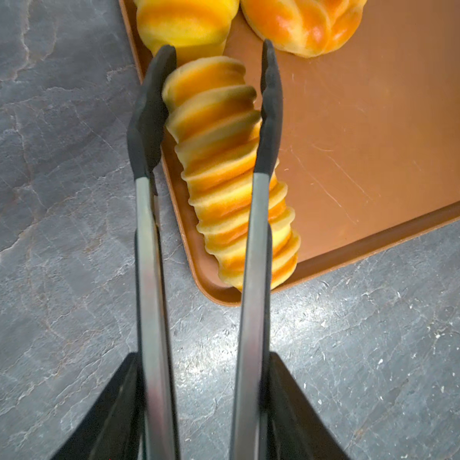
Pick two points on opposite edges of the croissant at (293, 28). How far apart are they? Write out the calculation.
Real size ≈ 8.1 cm
Edges: (252, 28), (357, 28)
Size in the image = 357 - 252 = 105 px
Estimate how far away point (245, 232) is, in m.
0.163
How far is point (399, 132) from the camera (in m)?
0.232
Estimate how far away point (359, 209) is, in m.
0.228
